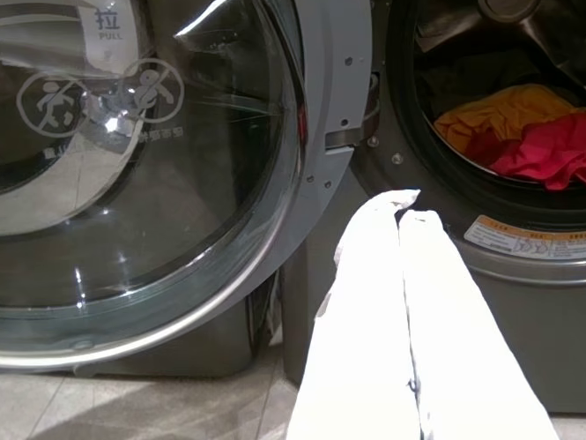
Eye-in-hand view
### Please report the distance between the lens and pixel column 285, row 32. I need it in inches.
Approximately 19.4 inches.

### Which has more distance from the camera: pixel column 249, row 41 or pixel column 398, row 41?
Pixel column 398, row 41.

### which one is more distant pixel column 520, row 34 or pixel column 529, row 322
Pixel column 520, row 34.

### Of pixel column 312, row 218 and pixel column 228, row 404, which sits deeper in the scene?
Pixel column 228, row 404.

